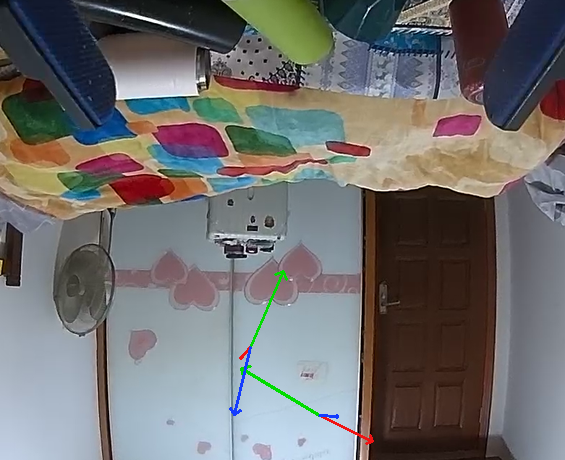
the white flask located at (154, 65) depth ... 0.46 m
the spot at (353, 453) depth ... 2.18 m
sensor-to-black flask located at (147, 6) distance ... 0.36 m
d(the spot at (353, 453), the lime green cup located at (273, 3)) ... 2.34 m
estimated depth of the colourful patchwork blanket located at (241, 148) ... 0.97 m
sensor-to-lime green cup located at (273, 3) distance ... 0.36 m
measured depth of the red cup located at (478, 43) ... 0.36 m
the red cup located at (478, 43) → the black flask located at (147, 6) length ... 0.31 m
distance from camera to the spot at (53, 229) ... 2.00 m
